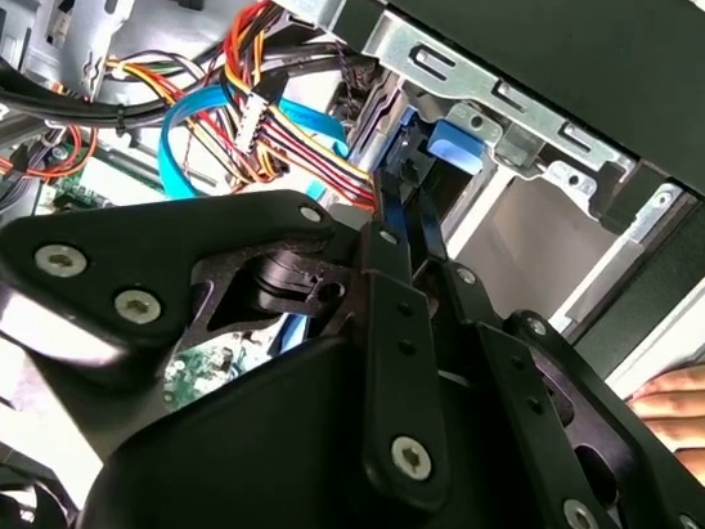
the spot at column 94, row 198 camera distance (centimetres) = 31.1
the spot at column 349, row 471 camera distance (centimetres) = 6.7
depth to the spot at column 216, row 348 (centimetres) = 36.4
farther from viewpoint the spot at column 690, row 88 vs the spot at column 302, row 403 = spot at column 690, row 88
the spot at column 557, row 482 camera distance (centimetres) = 7.2
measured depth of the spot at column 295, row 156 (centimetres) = 15.5
